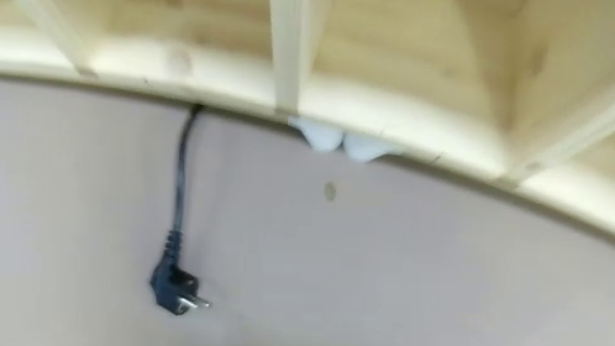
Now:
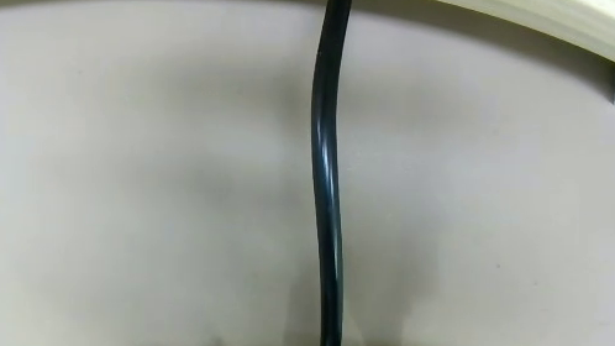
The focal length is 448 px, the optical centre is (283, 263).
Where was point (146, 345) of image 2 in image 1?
[108, 230]
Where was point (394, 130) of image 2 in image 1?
[215, 155]
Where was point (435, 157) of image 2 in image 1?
[229, 165]
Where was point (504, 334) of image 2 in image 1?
[255, 239]
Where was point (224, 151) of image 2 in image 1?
[155, 158]
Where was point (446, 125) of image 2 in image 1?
[234, 154]
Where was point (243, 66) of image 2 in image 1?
[167, 130]
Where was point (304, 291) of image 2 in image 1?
[174, 211]
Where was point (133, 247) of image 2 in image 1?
[114, 189]
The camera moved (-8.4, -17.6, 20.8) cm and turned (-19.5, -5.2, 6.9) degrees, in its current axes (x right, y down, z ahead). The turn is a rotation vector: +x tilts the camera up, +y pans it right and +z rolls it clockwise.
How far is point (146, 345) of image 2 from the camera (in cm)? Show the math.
Same point in image 1: (108, 230)
Lens distortion: too large to triangulate
Estimated depth ≈ 16.6 cm
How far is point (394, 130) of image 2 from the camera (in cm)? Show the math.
Same point in image 1: (215, 155)
Lens distortion: too large to triangulate
Estimated depth ≈ 14.0 cm
